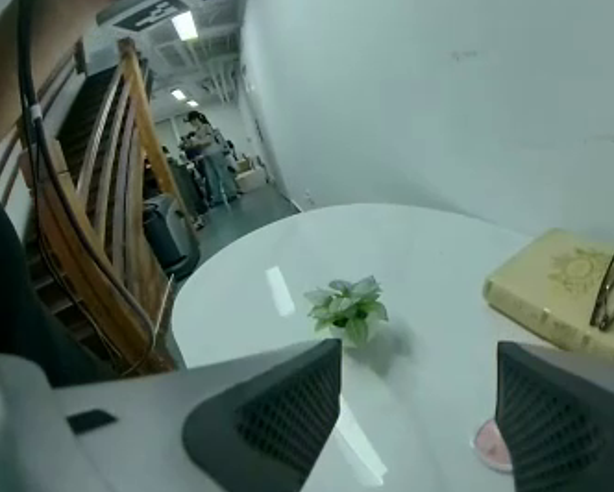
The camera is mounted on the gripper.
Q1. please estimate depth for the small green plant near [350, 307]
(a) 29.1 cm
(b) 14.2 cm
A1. a

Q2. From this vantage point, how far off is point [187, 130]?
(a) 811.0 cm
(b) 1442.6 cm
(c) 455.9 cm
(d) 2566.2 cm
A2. c

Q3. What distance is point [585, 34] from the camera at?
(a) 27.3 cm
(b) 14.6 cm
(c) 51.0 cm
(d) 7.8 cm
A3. b

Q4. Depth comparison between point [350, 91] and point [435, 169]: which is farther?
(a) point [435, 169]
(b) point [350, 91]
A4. b

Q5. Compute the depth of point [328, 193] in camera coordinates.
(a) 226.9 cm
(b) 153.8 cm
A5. b

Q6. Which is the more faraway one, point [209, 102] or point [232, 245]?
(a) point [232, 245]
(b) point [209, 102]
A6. b

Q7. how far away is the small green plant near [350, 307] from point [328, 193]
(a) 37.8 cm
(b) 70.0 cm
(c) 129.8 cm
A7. c

